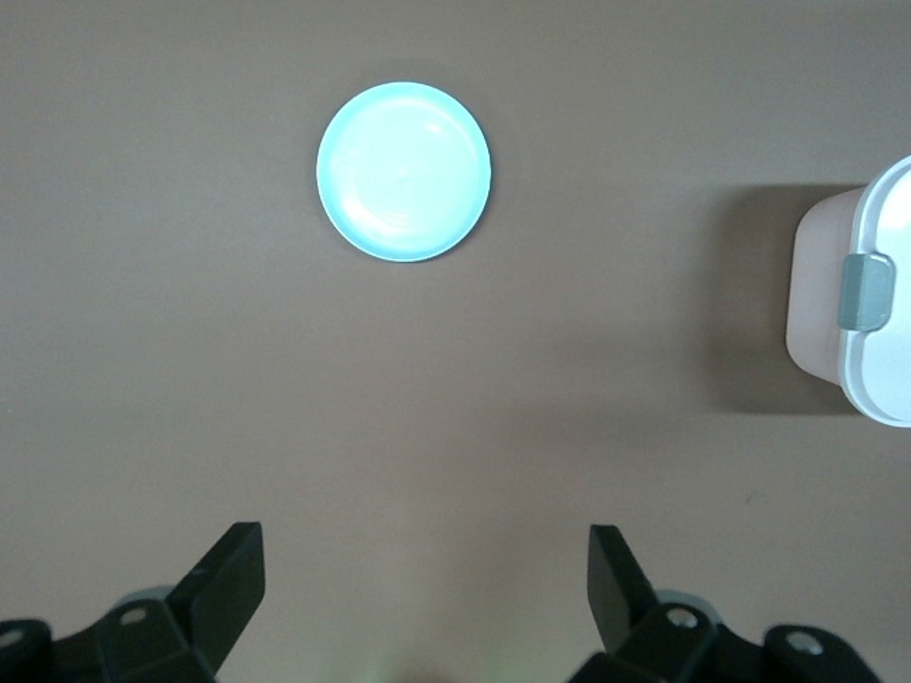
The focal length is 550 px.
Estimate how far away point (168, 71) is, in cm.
58.7
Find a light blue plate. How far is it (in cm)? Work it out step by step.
Position in the image: (403, 160)
Endpoints: (403, 83), (403, 261)
Size in pixels = 261 − 83 = 178 px
Real size ≈ 18.4 cm
Depth = focal length × real size / size in pixels = 550 × 18.4 / 178 = 56.9 cm
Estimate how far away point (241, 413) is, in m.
0.639
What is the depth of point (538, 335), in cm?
62.5
